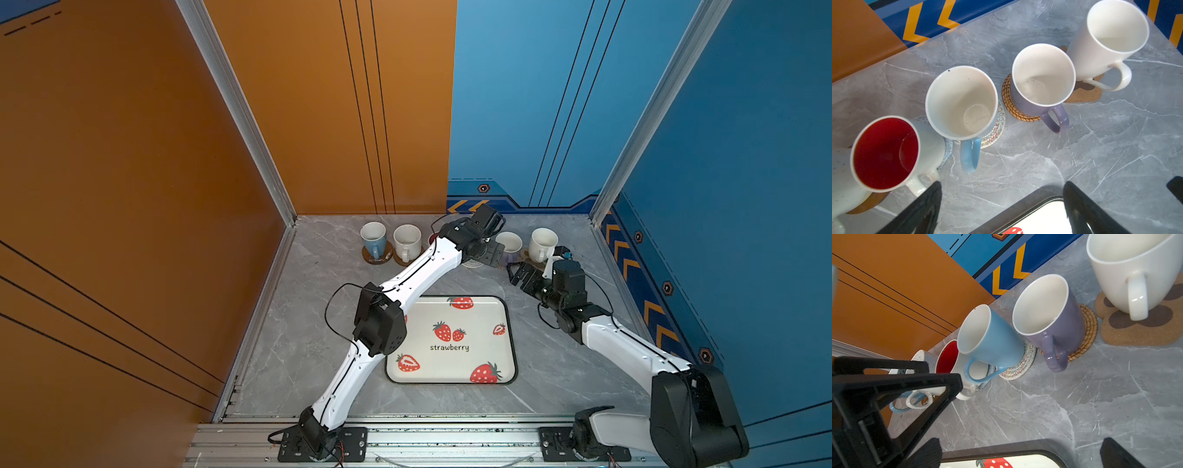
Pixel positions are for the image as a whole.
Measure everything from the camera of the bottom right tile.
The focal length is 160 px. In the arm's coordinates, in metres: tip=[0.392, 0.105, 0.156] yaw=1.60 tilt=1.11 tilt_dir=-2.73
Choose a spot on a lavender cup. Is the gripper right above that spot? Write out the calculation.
Lavender cup: at (1049, 309)
Going straight down, the gripper lands at: (1091, 447)
Gap right in the picture ≈ -0.015 m
Gap up in the picture ≈ 0.188 m
Picture right, in the arm's axes = (cos(yaw), sin(yaw)) = (cos(1.60), sin(1.60)) = (-0.029, 1.000)
Picture up, in the arm's axes = (-sin(yaw), cos(yaw)) = (-1.000, -0.029)
Move = gap right × picture right + gap up × picture up = -0.015 × (-0.029, 1.000) + 0.188 × (-1.000, -0.029) = (-0.188, -0.020) m
New position = tip + move = (0.392, 0.105) + (-0.188, -0.020) = (0.204, 0.085) m
Distance to move = √((-0.188)² + (-0.020)²) = 0.189 m
Lined up (within 0.02 m)? 0.189 ≥ 0.02, so no
